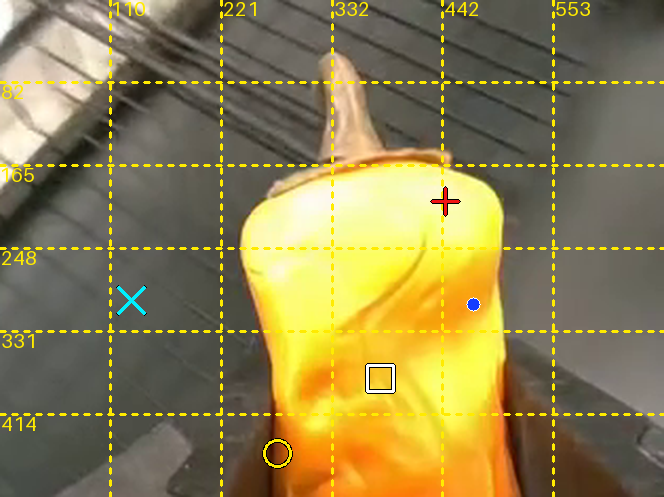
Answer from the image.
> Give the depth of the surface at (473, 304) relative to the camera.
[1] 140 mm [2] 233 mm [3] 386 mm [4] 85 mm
[4]
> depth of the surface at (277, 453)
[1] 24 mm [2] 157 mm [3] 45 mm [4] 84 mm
[4]
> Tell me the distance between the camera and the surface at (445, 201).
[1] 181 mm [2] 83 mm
[2]
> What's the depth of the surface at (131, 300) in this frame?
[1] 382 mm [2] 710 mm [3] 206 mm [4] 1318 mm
[1]
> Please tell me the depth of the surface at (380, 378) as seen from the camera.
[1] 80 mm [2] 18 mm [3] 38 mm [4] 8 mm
[1]
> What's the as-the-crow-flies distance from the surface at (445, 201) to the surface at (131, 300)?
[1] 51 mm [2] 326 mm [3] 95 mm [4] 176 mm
[2]
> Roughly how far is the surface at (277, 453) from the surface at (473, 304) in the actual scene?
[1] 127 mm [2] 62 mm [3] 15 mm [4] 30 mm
[4]
